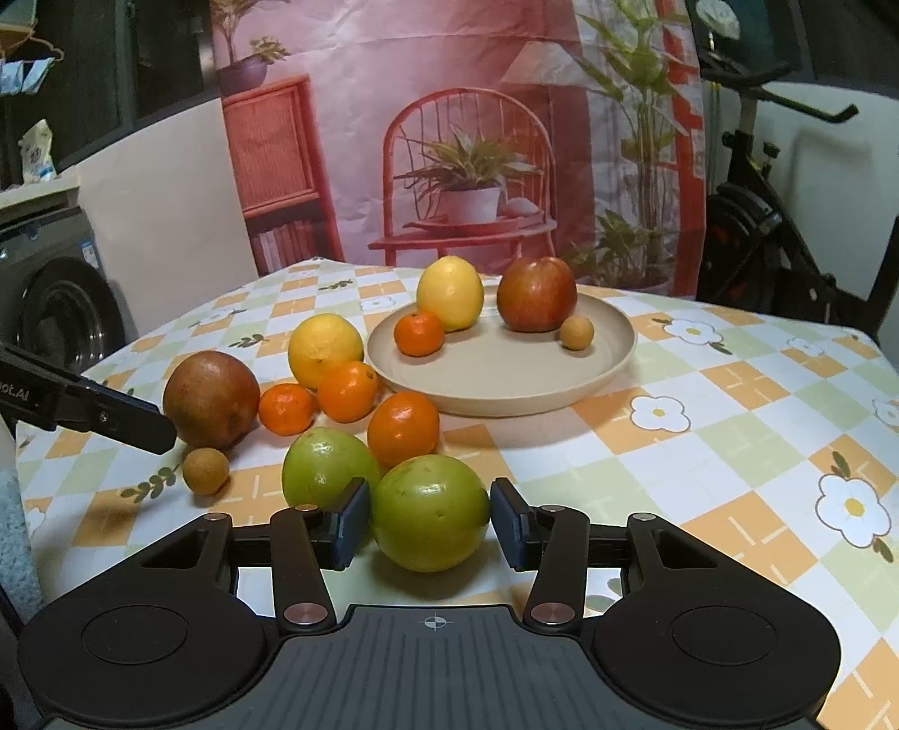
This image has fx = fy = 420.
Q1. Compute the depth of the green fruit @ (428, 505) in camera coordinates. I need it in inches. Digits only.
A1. 5.2

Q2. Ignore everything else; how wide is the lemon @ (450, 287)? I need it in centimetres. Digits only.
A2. 5.8

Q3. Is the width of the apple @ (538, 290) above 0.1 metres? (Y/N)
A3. N

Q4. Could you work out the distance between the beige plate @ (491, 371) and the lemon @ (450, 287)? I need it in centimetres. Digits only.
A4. 8.2

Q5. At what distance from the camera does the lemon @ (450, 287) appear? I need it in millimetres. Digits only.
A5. 327

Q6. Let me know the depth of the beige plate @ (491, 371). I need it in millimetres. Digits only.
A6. 292

